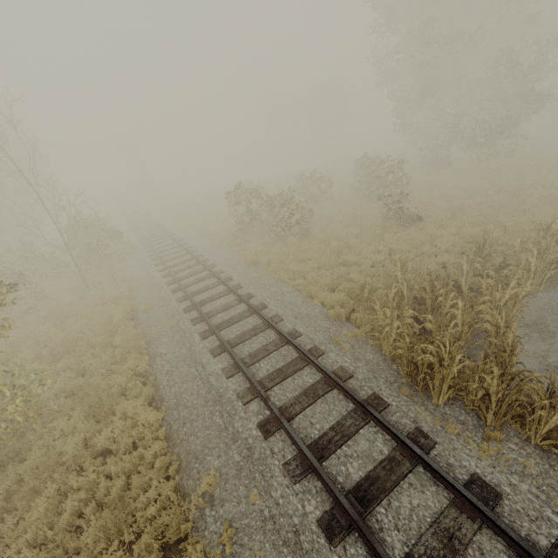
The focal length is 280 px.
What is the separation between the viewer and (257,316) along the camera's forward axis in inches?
375

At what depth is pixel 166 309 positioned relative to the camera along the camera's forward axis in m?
11.4

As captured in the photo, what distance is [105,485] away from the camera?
596 centimetres

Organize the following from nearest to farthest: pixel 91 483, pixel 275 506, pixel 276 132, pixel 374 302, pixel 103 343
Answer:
pixel 275 506, pixel 91 483, pixel 374 302, pixel 103 343, pixel 276 132

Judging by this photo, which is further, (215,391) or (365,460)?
(215,391)

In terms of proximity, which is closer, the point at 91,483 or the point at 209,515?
the point at 209,515

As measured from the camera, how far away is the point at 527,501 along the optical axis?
13.8ft

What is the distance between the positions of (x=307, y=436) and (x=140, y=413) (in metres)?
4.32

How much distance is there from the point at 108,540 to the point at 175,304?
7.33 meters

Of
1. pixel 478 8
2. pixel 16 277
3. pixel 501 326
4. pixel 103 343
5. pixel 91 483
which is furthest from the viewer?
pixel 478 8

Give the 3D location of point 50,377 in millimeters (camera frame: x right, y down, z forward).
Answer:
(-7421, 3209, 9047)

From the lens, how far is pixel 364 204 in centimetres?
1944

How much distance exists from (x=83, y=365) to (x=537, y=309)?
14730 millimetres

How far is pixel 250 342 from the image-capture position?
8508mm

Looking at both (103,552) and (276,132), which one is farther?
(276,132)

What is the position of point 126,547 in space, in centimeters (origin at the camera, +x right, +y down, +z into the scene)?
(-281, 497, 516)

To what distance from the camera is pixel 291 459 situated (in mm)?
5277

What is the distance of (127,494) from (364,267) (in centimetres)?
1055

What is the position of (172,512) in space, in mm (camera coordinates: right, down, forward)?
(-1895, 4137, 4949)

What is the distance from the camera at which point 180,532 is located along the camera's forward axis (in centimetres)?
507

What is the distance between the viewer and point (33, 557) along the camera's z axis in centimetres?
474
